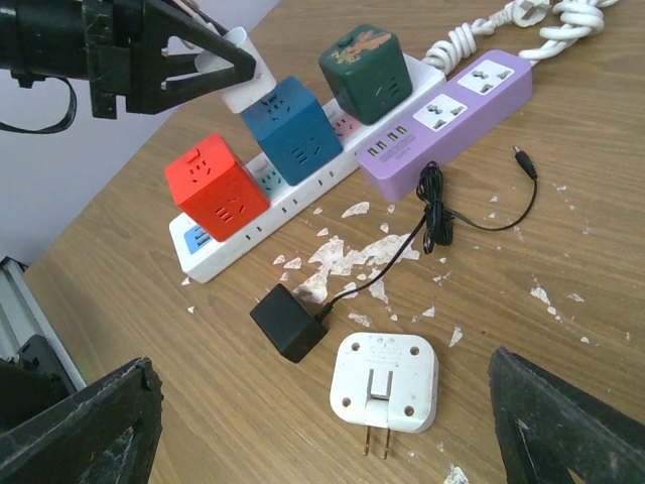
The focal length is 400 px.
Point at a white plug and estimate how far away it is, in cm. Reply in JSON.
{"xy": [386, 373], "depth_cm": 24.6}
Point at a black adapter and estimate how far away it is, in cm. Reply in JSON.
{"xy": [292, 328], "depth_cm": 28.0}
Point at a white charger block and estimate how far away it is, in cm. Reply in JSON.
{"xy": [240, 96], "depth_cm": 29.1}
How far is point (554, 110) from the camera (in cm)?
31.9
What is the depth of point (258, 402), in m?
0.289
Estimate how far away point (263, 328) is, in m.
0.291
